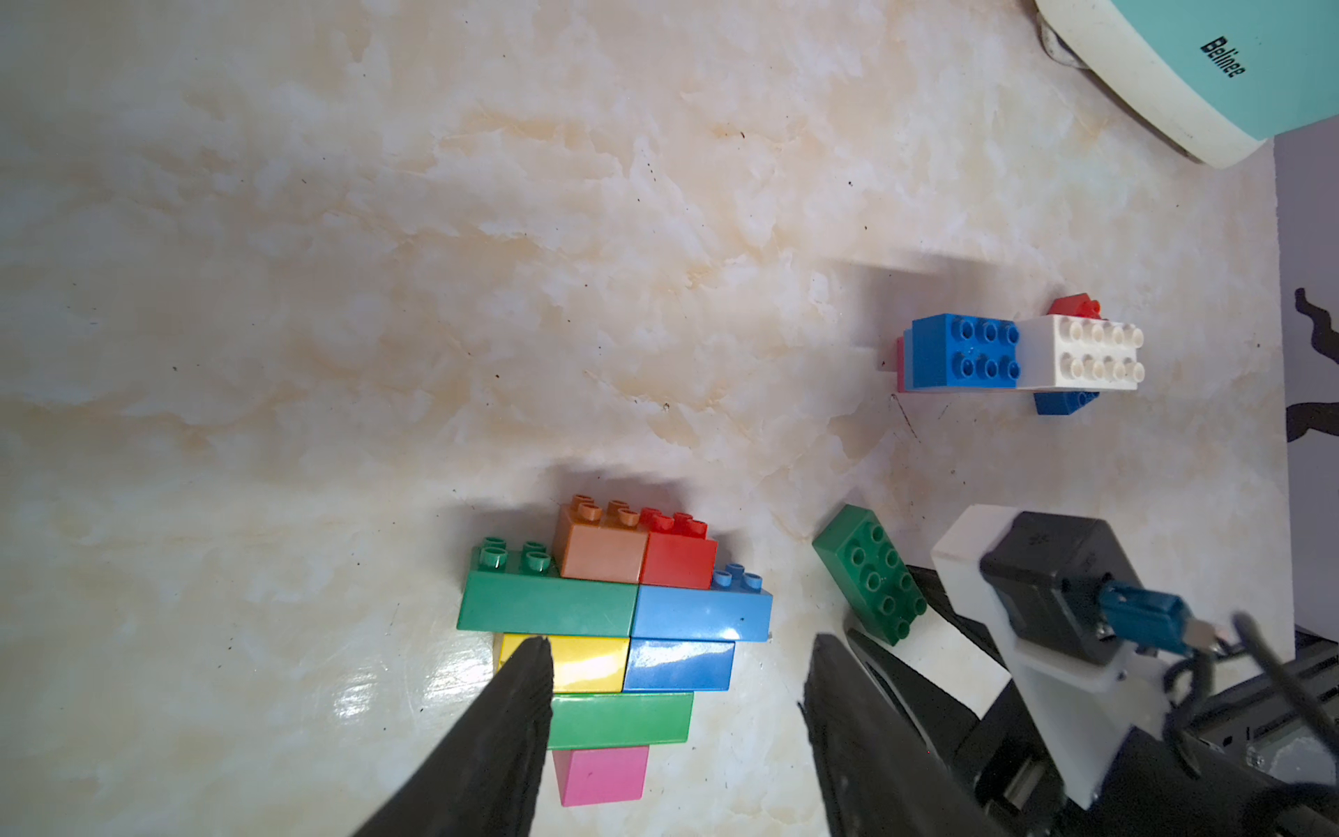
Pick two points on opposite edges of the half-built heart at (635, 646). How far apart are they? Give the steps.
True span: about 9.6 cm
Edge pixels: (558, 516), (688, 735)
Span in pixels = sqrt((688 - 558)^2 + (735 - 516)^2) = 255 px
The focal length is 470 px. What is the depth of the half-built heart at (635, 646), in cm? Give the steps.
Depth = focal length * true span / span in pixels = 470 * 9.6 / 255 = 17.7 cm
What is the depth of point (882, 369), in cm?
27.2
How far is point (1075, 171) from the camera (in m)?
0.349
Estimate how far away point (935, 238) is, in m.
0.292
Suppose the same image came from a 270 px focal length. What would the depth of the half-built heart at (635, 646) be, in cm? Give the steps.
Depth = focal length * true span / span in pixels = 270 * 9.6 / 255 = 10.2 cm
